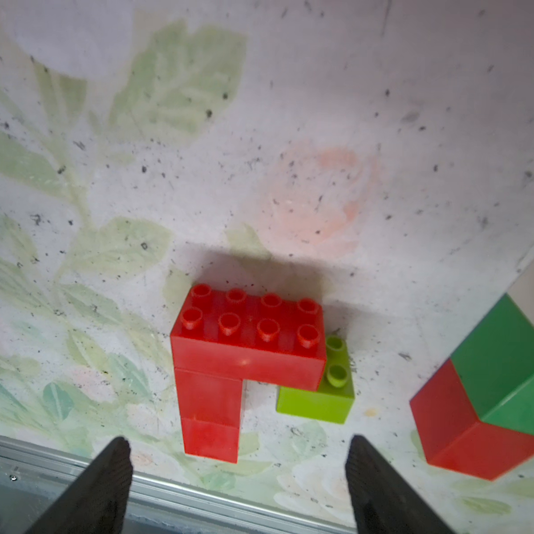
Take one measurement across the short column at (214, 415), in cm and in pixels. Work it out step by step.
Actual size: about 3.1 cm
Edges: (180, 413), (240, 418)
Apparent size = sqrt((240 - 180)^2 + (418 - 413)^2) = 60 px
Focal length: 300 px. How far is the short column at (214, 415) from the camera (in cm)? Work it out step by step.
Depth = focal length * actual size / apparent size = 300 * 3.1 / 60 = 15.5 cm
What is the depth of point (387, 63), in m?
0.088
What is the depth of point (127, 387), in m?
0.210
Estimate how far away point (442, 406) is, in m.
0.143
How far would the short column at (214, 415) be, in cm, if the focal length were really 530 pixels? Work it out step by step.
Depth = focal length * actual size / apparent size = 530 * 3.1 / 60 = 27.4 cm
